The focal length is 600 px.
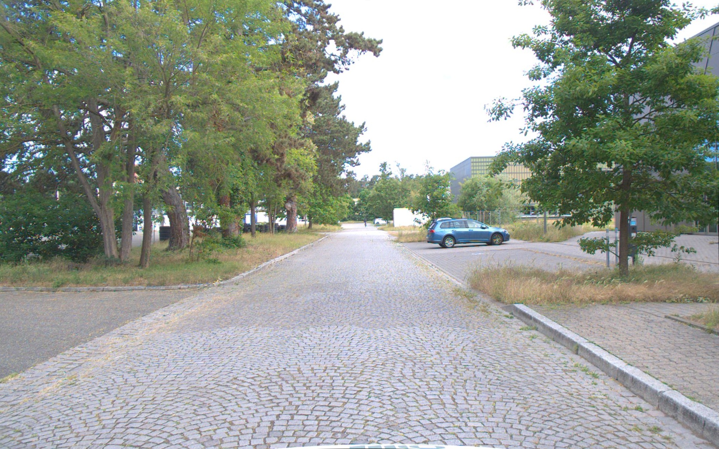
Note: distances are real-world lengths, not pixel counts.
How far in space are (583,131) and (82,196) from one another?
632 inches

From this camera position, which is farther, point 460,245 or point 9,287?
point 460,245

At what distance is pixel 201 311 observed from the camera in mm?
11192

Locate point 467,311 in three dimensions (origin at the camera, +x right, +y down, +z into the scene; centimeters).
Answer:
(174, 146, 1028)

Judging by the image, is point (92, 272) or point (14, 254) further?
point (14, 254)

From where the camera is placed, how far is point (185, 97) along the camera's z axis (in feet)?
47.6

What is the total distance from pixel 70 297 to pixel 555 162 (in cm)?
1112

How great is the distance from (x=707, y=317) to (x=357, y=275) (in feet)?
34.0

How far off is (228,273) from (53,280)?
14.7 ft

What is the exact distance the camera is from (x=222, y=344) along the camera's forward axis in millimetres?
7635

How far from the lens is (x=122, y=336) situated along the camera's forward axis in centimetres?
909

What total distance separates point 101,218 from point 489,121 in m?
11.3

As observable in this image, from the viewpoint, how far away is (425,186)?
4456 centimetres

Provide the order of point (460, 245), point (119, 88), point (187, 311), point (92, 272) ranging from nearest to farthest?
point (187, 311) → point (119, 88) → point (92, 272) → point (460, 245)

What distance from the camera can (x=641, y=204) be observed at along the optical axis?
11339mm

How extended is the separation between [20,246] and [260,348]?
46.0 feet

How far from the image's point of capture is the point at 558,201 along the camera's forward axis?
39.3 ft

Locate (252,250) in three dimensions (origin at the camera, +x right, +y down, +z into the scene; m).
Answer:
(-4.86, 1.21, 25.92)

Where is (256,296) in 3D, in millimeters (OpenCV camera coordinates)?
(-2323, 1546, 12901)

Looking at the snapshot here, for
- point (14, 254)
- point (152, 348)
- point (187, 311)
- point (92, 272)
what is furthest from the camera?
point (14, 254)

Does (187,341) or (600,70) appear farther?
(600,70)

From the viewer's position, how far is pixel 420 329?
849cm

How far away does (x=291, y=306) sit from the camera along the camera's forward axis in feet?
36.3
